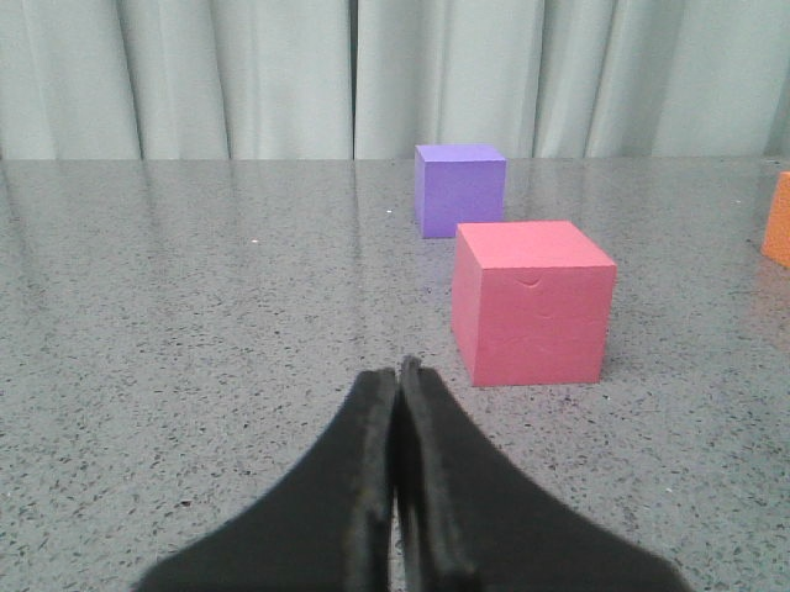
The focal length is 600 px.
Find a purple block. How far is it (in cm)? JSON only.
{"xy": [459, 178], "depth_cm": 44.7}
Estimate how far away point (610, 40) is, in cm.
68.9
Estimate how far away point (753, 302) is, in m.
0.36
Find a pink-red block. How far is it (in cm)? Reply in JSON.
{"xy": [533, 283], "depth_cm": 26.2}
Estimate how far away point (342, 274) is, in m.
0.40
